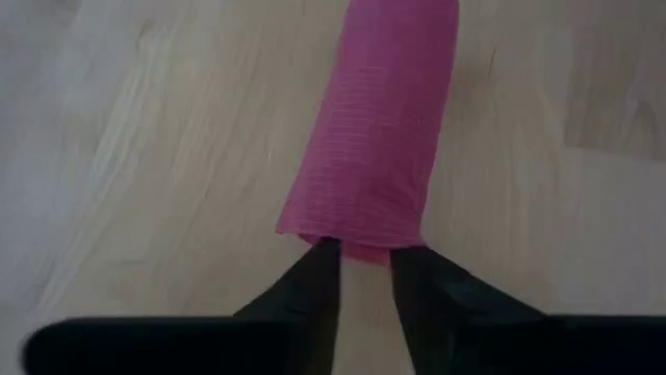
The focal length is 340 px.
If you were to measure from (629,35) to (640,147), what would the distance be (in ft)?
0.178

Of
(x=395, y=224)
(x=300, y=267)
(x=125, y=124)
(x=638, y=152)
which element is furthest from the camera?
(x=125, y=124)

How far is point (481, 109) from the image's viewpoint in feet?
0.503

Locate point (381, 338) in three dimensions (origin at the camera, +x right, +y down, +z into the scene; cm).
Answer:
(1.9, 6.0, 13.6)

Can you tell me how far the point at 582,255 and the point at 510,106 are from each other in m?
0.070

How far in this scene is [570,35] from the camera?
157 millimetres

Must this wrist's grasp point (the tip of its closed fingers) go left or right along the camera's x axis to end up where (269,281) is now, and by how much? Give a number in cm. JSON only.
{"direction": "left", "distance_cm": 3.9}

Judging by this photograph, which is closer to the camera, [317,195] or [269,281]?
[317,195]

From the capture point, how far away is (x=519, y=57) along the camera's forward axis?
6.19 inches

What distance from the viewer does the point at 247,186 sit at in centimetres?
15.6

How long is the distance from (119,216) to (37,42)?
118 millimetres

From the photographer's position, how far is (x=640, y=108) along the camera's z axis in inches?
5.76

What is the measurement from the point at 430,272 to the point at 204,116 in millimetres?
137

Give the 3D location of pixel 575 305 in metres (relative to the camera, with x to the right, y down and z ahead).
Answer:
(0.095, 0.046, 0.132)

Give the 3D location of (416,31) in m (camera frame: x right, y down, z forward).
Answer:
(0.030, -0.058, 0.122)

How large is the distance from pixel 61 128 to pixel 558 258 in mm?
244

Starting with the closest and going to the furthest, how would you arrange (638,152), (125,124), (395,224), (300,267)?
(300,267), (395,224), (638,152), (125,124)

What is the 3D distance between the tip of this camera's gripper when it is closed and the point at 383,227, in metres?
0.009

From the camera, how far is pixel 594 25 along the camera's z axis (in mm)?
157

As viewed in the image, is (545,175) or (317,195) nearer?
(317,195)

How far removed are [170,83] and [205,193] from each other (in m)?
0.063

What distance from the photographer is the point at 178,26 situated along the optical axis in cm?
18.0

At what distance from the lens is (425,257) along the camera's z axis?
0.085 m

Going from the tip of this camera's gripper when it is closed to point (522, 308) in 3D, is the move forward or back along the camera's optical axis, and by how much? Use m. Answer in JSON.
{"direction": "back", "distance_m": 0.048}

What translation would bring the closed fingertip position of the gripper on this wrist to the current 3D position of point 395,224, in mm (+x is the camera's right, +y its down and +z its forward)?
(10, -8, 3)

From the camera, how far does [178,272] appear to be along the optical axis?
0.494 feet
